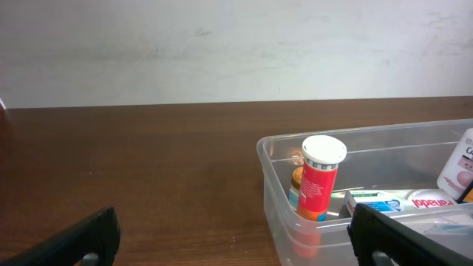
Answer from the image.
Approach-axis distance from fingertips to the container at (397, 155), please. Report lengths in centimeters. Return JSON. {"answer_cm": 20.8}
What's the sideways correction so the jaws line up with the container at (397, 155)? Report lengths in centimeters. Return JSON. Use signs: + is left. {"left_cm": -21.9}
